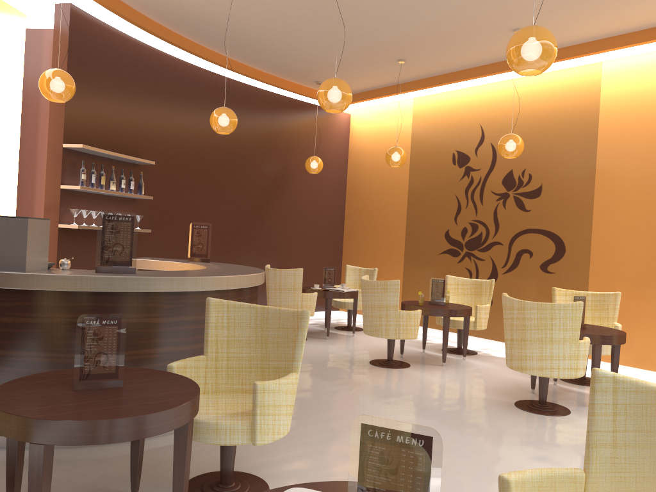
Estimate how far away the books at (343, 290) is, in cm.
830.1
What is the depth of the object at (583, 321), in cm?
567.7
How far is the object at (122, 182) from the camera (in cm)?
690.3
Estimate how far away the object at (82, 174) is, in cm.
626.3
